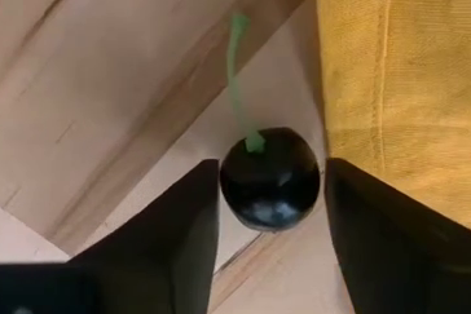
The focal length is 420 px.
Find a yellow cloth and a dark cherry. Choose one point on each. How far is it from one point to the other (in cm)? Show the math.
Yellow cloth: at (463, 65), depth ≈ 9.0 cm
Dark cherry: at (268, 181), depth ≈ 9.8 cm
Difference across the image ≈ 4.9 cm
Depth difference = 9.8 − 9.0 = 0.8 cm
Distance = √(difference across the image² + depth difference²) = √(4.9² + 0.8²) = 5.0 cm
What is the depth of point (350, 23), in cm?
9.0
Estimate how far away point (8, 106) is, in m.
0.111
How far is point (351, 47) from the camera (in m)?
0.094
